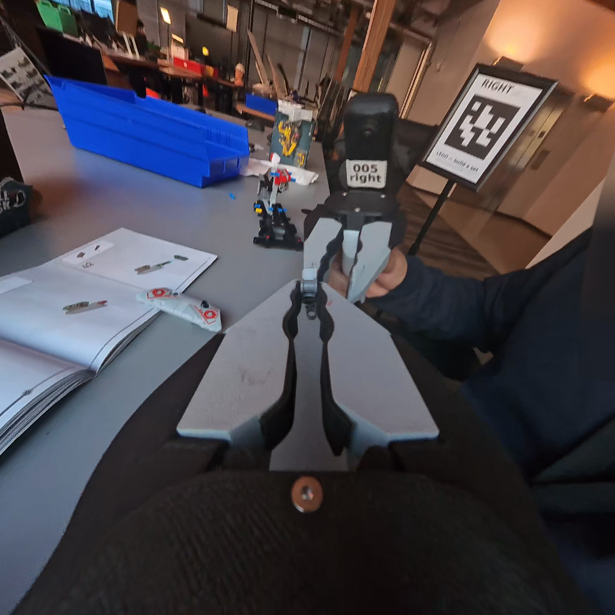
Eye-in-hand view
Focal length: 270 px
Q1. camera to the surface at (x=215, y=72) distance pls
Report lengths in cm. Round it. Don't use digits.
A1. four hundred eighty-five centimetres

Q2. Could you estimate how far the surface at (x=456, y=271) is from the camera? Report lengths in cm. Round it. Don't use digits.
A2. two hundred sixty-two centimetres

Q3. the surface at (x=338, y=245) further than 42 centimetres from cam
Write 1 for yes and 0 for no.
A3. 0

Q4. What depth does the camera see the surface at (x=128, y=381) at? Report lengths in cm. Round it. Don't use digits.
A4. nineteen centimetres

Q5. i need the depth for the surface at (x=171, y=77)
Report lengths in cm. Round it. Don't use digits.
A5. three hundred seventy-three centimetres

